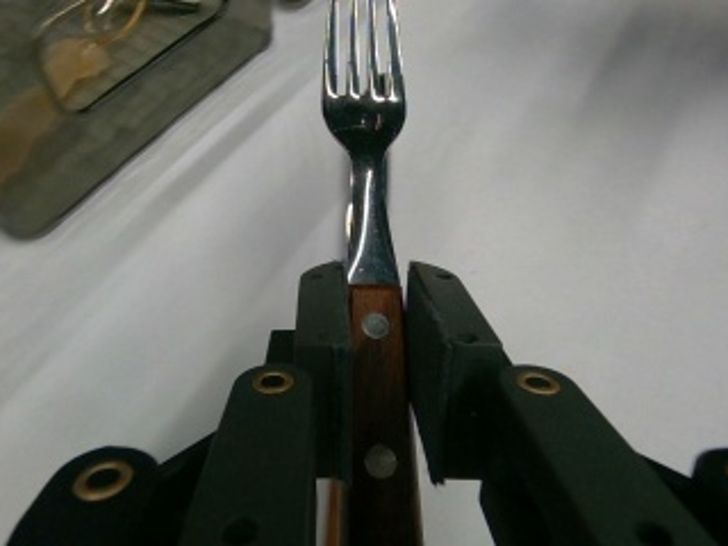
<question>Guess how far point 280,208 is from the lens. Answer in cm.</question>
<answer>approximately 18.5 cm</answer>
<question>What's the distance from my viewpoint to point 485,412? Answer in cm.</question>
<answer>approximately 7.4 cm</answer>
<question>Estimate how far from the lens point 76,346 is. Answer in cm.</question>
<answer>approximately 14.9 cm</answer>
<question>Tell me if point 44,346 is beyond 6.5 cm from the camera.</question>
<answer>yep</answer>
